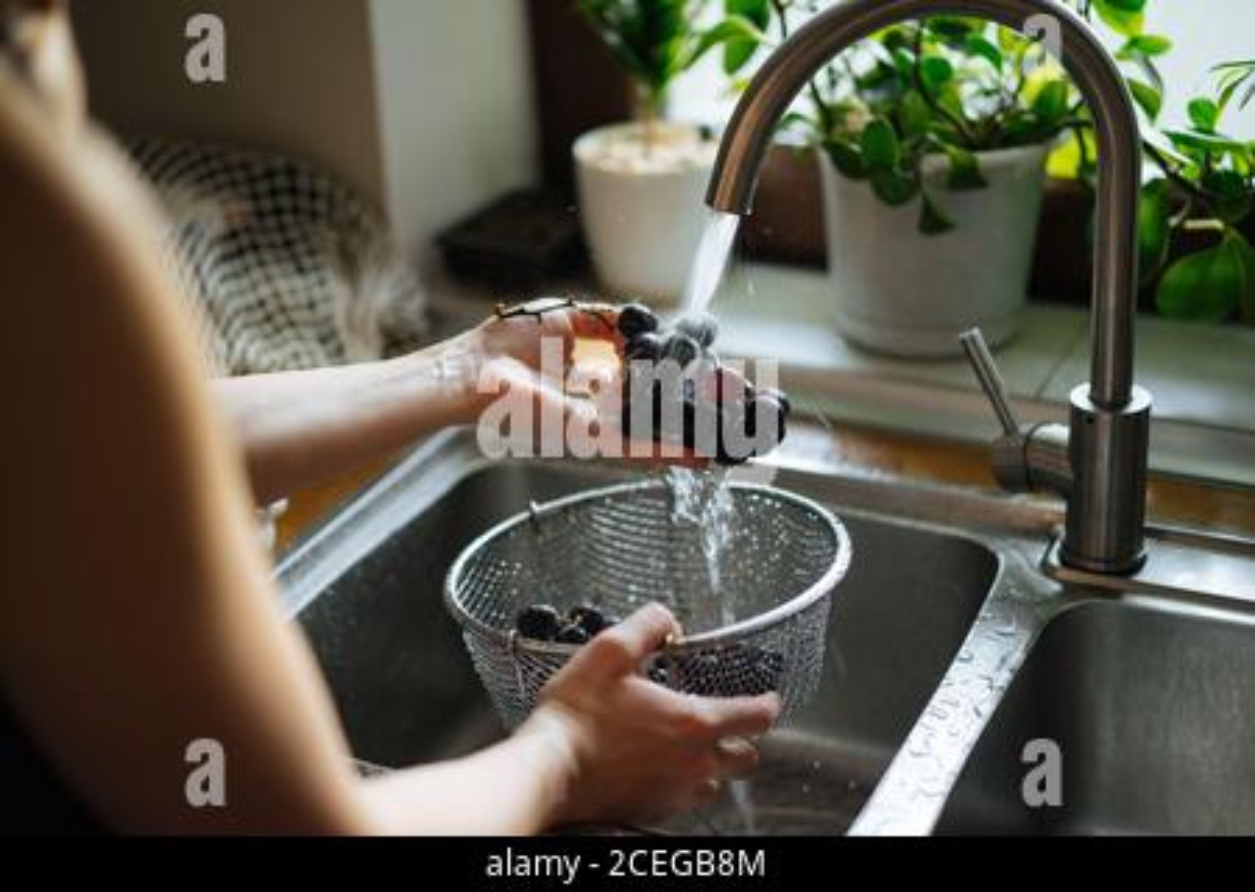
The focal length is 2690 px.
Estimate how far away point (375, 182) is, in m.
1.668
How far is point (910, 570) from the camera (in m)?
1.464
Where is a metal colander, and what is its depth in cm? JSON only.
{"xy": [667, 572], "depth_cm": 145.6}
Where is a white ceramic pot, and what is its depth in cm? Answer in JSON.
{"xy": [935, 266], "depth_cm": 153.9}
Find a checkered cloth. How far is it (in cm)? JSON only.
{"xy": [280, 260], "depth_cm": 164.8}
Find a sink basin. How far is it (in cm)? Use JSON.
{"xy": [455, 714], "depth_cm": 152.0}
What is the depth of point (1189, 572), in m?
1.390
